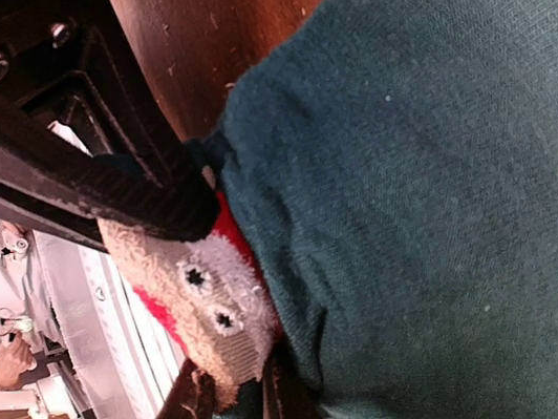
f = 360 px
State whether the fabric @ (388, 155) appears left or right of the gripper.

right

